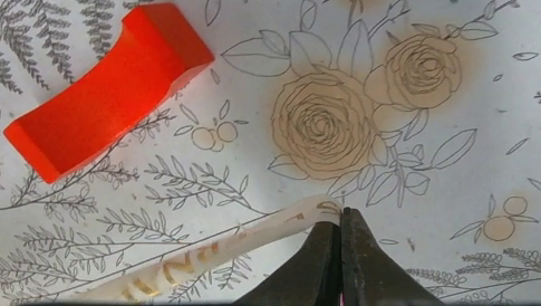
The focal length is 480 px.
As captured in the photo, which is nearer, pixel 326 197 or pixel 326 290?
pixel 326 290

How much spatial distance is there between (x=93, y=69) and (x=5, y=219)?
0.094 m

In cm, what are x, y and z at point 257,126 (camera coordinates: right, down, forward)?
(-0.4, -1.0, 18.7)

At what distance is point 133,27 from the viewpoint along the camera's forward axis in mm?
162

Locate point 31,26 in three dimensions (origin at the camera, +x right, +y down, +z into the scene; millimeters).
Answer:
(-90, -48, 200)

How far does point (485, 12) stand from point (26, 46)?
0.173 meters

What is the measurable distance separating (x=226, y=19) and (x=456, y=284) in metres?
0.135

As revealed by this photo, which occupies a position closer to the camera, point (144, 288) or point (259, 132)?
point (259, 132)

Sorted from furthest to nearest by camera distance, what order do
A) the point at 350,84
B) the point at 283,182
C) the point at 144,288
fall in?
the point at 144,288, the point at 283,182, the point at 350,84

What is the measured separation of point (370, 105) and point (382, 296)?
4.07 inches

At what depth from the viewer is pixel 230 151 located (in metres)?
0.194

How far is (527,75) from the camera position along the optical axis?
0.153 m

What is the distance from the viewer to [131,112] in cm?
18.7

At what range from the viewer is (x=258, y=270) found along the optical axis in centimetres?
20.9

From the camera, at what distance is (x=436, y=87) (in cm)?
16.3

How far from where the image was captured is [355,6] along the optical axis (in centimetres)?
16.2

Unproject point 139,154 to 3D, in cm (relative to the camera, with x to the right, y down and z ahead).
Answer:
(-5.2, 0.1, 20.6)

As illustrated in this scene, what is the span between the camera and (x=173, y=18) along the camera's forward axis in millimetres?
174

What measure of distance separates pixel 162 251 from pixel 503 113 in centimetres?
15.2

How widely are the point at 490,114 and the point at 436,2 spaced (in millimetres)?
43

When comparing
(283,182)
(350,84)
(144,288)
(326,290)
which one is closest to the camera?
(326,290)

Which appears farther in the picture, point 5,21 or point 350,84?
point 5,21

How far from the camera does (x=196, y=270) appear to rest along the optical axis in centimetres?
21.7
